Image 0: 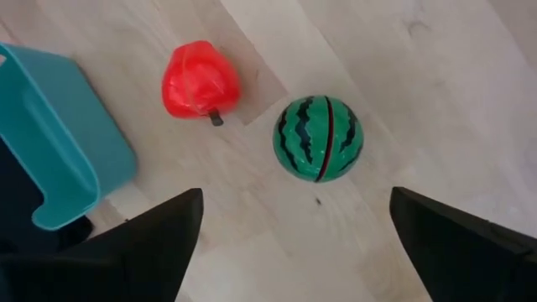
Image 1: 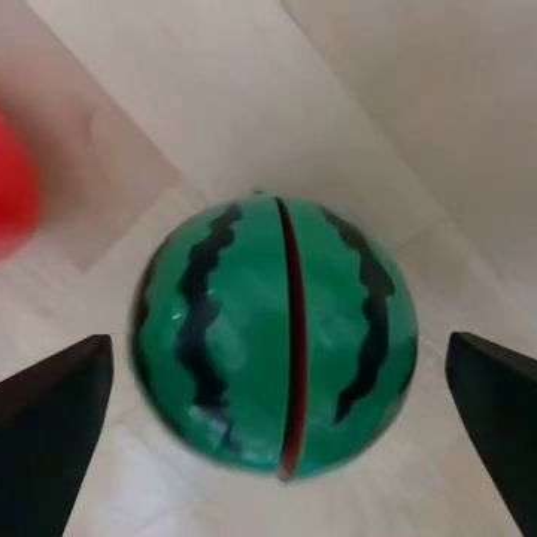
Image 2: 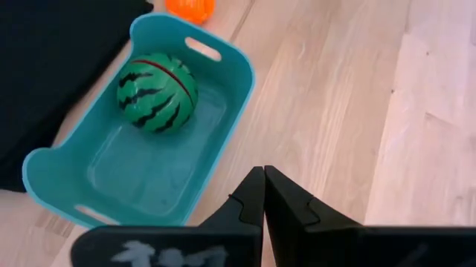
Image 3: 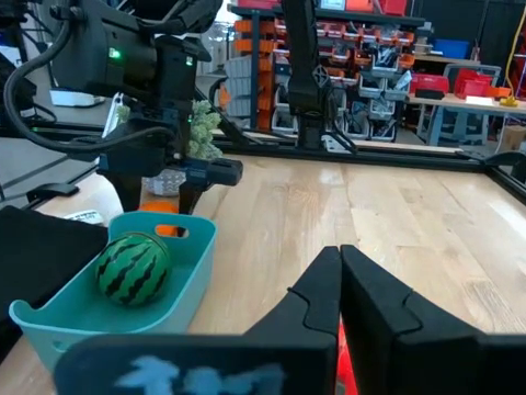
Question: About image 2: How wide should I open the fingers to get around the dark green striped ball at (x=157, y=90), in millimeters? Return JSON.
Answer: {"estimate_mm": 57}

